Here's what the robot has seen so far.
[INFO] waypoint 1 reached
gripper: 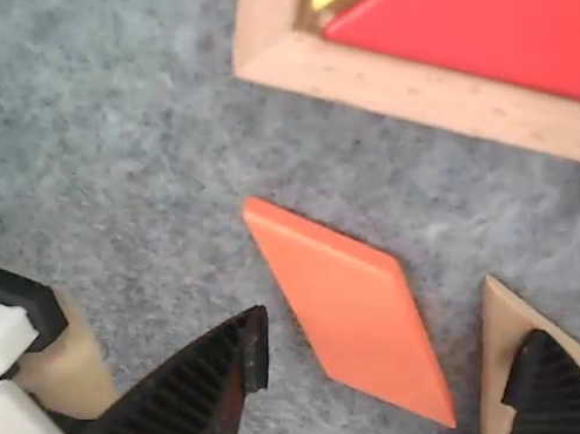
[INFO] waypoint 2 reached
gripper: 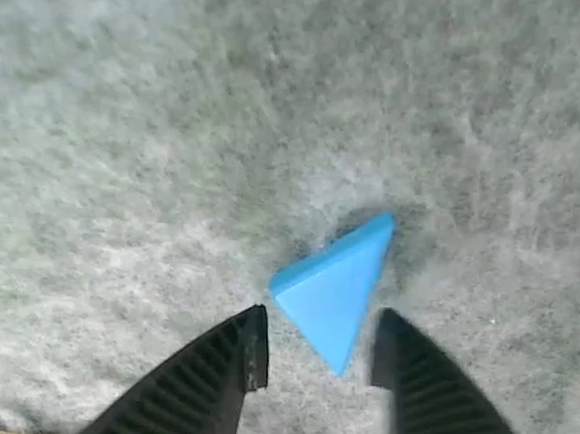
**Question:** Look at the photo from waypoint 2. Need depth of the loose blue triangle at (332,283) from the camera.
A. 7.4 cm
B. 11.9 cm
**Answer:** B.

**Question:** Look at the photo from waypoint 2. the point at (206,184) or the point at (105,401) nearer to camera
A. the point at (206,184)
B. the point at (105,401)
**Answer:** A.

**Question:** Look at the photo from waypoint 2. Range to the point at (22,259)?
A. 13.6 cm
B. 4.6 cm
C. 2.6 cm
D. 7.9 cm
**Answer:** A.

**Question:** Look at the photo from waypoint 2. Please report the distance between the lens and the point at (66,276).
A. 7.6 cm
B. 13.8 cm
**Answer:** B.

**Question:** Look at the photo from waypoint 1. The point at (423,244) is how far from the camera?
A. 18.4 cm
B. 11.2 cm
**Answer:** B.

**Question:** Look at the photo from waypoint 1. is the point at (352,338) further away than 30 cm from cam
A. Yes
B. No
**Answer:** B.

